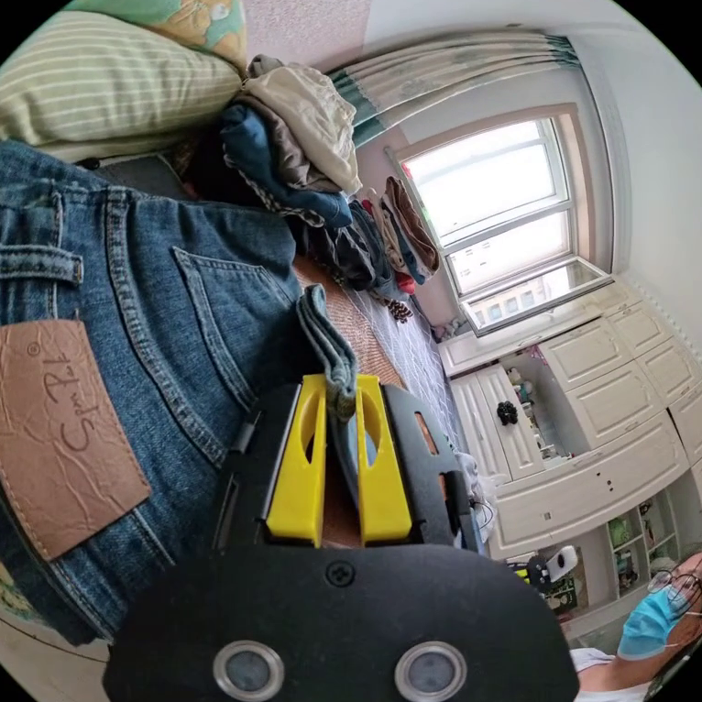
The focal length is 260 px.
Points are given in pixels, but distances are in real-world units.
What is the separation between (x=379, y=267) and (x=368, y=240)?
146 millimetres

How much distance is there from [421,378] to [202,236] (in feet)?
5.42

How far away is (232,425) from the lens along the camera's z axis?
0.20 metres

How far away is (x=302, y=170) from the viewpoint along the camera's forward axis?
1.169ft

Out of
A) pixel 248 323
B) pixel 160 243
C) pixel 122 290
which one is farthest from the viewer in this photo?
pixel 248 323

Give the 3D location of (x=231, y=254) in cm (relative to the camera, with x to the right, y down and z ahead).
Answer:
(-16.0, -13.3, 31.4)

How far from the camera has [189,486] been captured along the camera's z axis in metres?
0.14

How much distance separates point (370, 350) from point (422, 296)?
2571 millimetres

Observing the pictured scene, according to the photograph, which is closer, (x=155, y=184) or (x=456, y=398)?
(x=155, y=184)

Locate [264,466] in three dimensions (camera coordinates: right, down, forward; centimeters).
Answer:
(-2.7, 3.6, 7.2)

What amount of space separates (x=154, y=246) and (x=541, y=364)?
3.29 metres

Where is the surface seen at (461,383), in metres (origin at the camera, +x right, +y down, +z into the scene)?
(1.283, 0.360, 2.814)

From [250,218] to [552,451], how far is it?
2.84 metres

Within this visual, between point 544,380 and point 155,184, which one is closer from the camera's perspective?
point 155,184

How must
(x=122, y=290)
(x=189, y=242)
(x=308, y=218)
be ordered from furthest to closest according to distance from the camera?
(x=308, y=218) → (x=189, y=242) → (x=122, y=290)

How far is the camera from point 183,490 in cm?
13.4

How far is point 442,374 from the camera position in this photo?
2873 mm

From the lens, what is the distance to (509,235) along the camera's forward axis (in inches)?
113.79

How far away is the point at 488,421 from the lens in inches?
92.64

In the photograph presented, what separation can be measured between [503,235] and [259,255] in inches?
141.76

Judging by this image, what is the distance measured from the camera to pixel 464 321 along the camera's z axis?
336.8 cm

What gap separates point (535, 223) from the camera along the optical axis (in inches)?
106.93

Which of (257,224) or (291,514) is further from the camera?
(257,224)
